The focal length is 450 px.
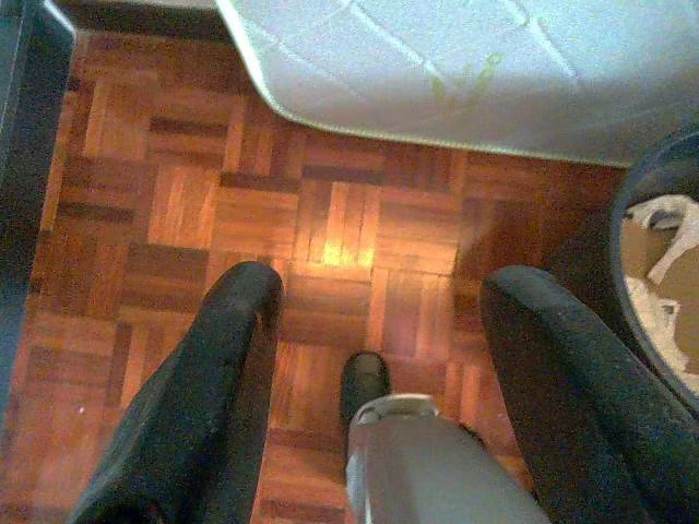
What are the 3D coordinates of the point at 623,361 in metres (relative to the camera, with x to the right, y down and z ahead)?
(0.040, 0.014, 0.065)

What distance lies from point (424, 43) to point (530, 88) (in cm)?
13.7

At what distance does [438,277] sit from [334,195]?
0.200 meters

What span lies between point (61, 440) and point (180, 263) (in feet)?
1.002

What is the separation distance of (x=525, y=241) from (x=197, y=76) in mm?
572

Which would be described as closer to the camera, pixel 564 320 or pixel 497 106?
pixel 564 320

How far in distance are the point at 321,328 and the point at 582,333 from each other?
602mm

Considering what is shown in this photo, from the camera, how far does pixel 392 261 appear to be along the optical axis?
2.197 ft

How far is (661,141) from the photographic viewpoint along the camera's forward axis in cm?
38.8

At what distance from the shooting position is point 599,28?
1.210 ft

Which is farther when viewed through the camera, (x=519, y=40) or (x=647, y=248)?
(x=647, y=248)

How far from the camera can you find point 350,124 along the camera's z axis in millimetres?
640

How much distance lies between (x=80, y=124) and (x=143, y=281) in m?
0.275

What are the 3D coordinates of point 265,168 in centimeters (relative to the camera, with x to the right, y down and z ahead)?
(-13.5, -14.8, 67.9)

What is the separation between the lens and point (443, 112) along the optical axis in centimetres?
56.4

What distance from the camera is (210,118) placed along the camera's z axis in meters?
0.687

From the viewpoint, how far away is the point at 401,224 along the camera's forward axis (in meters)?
0.674

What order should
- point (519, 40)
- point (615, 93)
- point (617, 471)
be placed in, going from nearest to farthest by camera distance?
point (617, 471) → point (519, 40) → point (615, 93)

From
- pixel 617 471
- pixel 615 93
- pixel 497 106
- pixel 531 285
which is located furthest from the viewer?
pixel 497 106

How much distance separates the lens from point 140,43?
27.62 inches

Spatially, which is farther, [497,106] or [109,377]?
[109,377]

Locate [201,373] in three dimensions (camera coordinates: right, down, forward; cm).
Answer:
(-2.1, 1.5, 6.2)

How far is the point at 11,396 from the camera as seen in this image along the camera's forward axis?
647 mm
